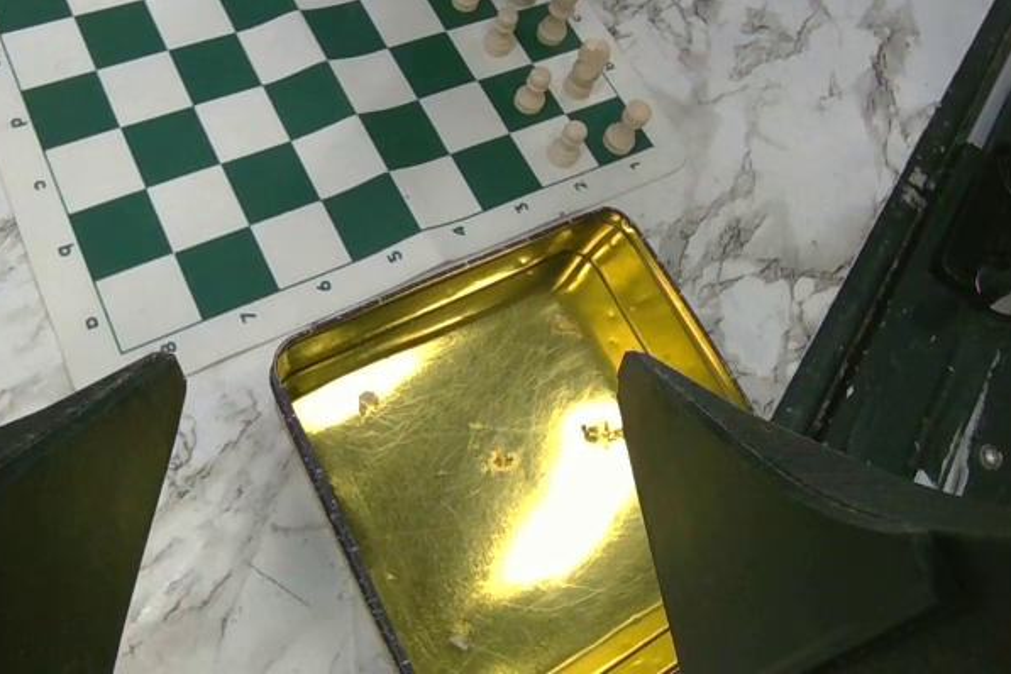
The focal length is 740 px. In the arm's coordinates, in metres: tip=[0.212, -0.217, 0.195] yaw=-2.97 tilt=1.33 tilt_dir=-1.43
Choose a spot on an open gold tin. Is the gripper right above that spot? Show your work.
Open gold tin: at (505, 488)
Where the gripper would land: (349, 505)
Error right in the picture ≈ 0.066 m
Error up in the picture ≈ 0.008 m
Picture right, in the arm's axes = (cos(yaw), sin(yaw)) = (cos(-2.97), sin(-2.97)) = (-0.985, -0.171)
Picture up, in the arm's axes = (-sin(yaw), cos(yaw)) = (0.171, -0.985)
Move = error right · picture right + error up · picture up = 0.066 · (-0.985, -0.171) + 0.008 · (0.171, -0.985) = (-0.064, -0.019) m
Target = tip + move = (0.212, -0.217) + (-0.064, -0.019) = (0.148, -0.236) m
Distance to move = √((-0.064)² + (-0.019)²) = 0.067 m
Lined up (within 0.02 m)? 0.067 ≥ 0.02, so no
